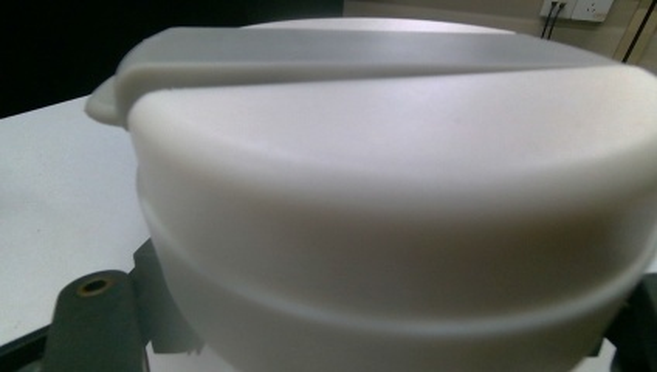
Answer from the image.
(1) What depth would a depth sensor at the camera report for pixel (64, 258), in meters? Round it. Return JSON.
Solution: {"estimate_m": 0.18}
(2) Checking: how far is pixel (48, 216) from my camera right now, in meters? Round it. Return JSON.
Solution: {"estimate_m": 0.21}
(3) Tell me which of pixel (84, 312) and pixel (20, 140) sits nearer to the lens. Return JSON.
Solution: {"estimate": "pixel (84, 312)"}
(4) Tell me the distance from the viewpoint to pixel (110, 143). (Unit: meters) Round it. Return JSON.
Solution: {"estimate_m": 0.28}
